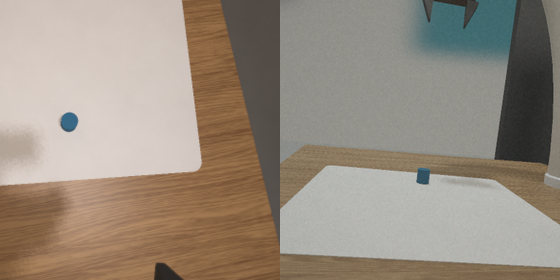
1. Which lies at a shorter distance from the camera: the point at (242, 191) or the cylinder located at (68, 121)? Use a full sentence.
Depth-wise, of the point at (242, 191) and the cylinder located at (68, 121), the nearer is the cylinder located at (68, 121).
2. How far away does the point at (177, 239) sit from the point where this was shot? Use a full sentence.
The depth of the point at (177, 239) is 429 mm.
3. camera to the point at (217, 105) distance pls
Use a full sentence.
The point at (217, 105) has a depth from the camera of 469 mm.
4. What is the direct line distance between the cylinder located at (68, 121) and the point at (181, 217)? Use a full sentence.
Measured point to point, the cylinder located at (68, 121) and the point at (181, 217) are 196 mm apart.
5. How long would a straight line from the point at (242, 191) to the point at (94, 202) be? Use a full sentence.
The point at (242, 191) and the point at (94, 202) sit about 203 mm from each other.
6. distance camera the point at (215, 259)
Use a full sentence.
The camera sees the point at (215, 259) at a depth of 439 mm.
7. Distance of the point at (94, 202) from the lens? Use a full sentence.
The camera's distance to the point at (94, 202) comes out to 405 mm.
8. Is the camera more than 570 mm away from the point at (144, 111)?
No.
